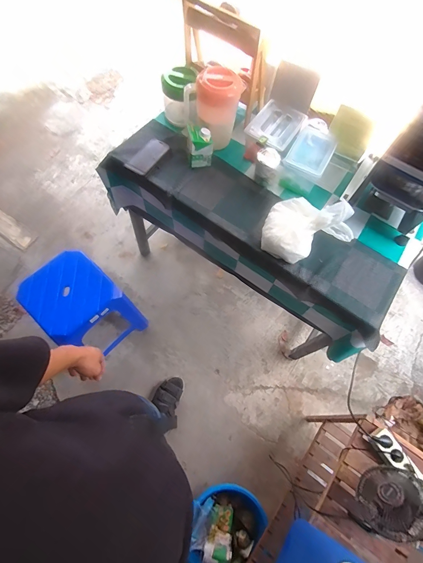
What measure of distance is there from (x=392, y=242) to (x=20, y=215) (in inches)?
68.07

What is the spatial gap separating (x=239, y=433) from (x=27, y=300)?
1002 millimetres

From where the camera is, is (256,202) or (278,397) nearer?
(256,202)

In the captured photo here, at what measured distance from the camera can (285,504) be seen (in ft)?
3.449

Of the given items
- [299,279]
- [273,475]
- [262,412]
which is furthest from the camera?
[262,412]

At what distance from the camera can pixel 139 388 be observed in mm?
1357

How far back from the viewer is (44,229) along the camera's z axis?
161.3 centimetres

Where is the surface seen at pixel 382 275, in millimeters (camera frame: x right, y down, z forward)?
(510, -17, 902)

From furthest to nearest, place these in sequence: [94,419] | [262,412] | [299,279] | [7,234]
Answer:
[7,234], [262,412], [299,279], [94,419]

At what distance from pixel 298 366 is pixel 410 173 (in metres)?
0.956

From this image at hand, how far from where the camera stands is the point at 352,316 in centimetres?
86.7

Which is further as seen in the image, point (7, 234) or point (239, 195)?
point (7, 234)

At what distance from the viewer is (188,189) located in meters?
0.970

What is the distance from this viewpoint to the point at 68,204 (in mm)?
1665

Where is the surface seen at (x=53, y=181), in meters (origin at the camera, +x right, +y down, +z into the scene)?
(-0.877, -0.555, 1.680)

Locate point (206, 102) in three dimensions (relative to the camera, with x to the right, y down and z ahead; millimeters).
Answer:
(-16, -536, 907)

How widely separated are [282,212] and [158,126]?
55.0 cm

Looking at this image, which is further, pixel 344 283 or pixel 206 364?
pixel 206 364

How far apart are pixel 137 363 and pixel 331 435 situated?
2.816 ft

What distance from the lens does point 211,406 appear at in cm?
133.9

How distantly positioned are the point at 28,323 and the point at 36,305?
50.4 centimetres

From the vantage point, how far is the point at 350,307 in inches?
33.95

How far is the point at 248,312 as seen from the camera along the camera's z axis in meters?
1.511
